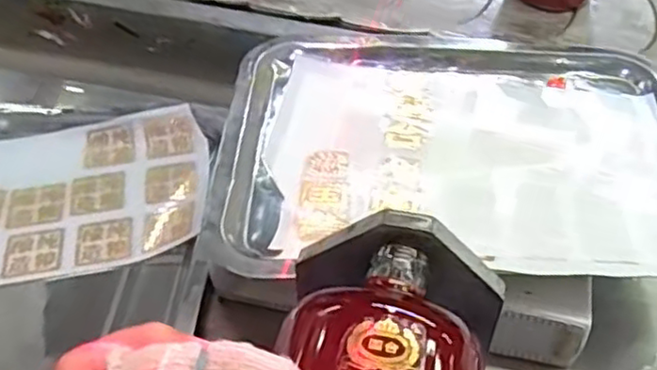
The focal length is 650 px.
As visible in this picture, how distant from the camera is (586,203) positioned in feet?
1.236

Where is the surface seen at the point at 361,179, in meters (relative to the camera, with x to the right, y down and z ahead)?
(0.021, -0.004, 0.403)

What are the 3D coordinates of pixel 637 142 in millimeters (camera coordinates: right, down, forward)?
(206, -28, 408)

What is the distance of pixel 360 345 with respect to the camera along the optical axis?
226mm

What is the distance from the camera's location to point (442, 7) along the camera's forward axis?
0.555m

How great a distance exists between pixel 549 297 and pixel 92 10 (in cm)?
41.9

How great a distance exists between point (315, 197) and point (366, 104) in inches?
3.36

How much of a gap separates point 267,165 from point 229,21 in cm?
17.1

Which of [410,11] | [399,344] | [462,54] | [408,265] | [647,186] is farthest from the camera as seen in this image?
[410,11]

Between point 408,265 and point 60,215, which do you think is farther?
point 60,215

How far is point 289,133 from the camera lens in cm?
42.8

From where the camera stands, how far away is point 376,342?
22.6 centimetres

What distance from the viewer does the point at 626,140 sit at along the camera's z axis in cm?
41.1

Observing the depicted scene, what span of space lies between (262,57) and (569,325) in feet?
0.875

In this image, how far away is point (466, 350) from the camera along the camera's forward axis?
0.254 m

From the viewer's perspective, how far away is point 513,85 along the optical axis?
0.455 meters

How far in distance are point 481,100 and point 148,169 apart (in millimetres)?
235

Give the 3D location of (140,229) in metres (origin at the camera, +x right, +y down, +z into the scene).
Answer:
(-0.116, 0.027, 0.438)

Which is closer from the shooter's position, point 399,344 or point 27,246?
point 399,344

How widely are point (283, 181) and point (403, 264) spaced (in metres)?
0.143

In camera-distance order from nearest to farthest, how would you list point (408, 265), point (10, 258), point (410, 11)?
1. point (408, 265)
2. point (10, 258)
3. point (410, 11)

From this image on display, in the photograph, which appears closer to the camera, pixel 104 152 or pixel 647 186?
pixel 647 186

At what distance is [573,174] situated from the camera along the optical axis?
39.3 centimetres
